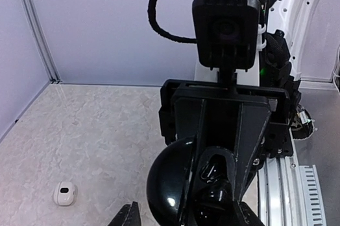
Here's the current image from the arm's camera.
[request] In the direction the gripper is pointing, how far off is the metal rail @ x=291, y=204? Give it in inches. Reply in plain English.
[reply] The remaining forward travel before the fingers are even with the metal rail @ x=291, y=204 is 6.9 inches.
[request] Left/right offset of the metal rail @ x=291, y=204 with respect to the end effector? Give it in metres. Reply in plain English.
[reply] Seen from the wrist camera, the metal rail @ x=291, y=204 is offset from the fingertips by 0.201 metres to the right.
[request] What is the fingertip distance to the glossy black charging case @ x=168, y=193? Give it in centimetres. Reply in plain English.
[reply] From the fingertips, the distance to the glossy black charging case @ x=168, y=193 comes to 1.7 centimetres.
